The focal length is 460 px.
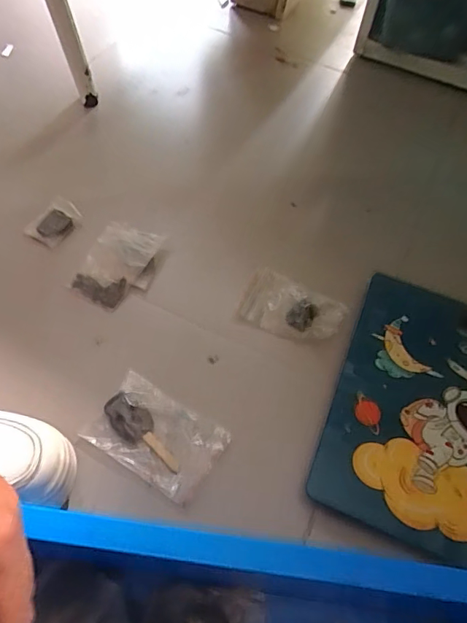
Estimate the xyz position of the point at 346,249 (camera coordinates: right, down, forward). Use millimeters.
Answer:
(146, -79, 592)

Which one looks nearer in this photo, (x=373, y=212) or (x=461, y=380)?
(x=461, y=380)

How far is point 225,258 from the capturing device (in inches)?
24.28

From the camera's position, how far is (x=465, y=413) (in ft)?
1.477

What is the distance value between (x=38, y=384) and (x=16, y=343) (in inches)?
2.44

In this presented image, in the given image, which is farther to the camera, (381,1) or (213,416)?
(381,1)

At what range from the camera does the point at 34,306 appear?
0.513m

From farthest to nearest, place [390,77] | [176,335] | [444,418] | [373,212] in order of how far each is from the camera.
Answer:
[390,77]
[373,212]
[176,335]
[444,418]

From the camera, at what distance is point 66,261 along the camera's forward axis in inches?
20.98

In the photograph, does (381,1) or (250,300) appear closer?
(250,300)

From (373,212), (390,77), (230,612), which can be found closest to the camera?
(230,612)

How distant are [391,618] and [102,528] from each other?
0.804 ft

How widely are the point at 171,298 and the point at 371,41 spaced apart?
619 mm

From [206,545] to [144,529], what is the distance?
36 mm

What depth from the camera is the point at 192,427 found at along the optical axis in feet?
1.439

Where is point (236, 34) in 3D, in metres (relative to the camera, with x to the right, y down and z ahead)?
(0.005, -0.549, 0.911)

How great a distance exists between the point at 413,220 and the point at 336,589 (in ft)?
1.540

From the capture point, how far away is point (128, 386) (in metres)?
0.450

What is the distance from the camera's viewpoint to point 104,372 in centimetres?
47.0

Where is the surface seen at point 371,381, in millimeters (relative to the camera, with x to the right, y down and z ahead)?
(140, 71, 465)

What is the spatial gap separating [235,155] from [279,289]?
254 millimetres

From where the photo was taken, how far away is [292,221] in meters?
0.633

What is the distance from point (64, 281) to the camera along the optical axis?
1.711 feet
